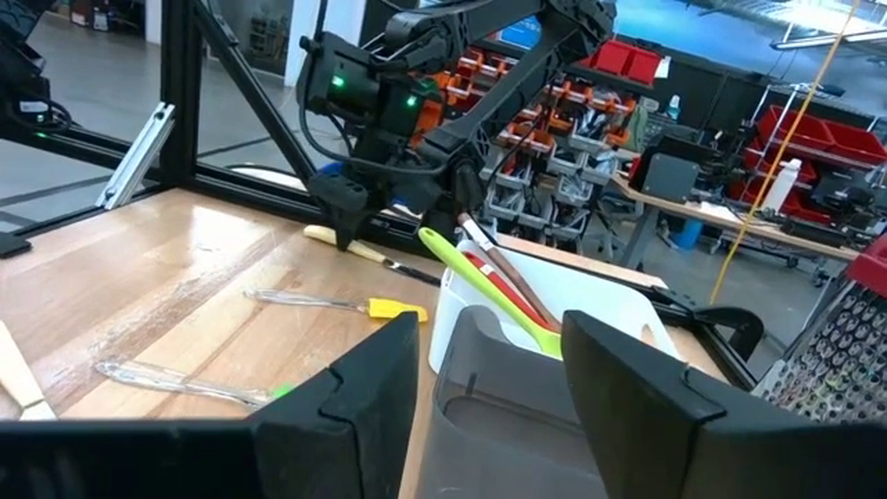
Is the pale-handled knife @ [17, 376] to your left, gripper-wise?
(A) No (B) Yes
B
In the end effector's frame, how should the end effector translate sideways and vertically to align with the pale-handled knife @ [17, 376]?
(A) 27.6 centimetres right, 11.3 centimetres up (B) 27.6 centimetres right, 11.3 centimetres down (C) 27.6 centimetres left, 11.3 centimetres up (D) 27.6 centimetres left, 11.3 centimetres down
D
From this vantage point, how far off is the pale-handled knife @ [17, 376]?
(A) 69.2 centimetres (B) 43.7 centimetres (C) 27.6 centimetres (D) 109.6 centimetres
C
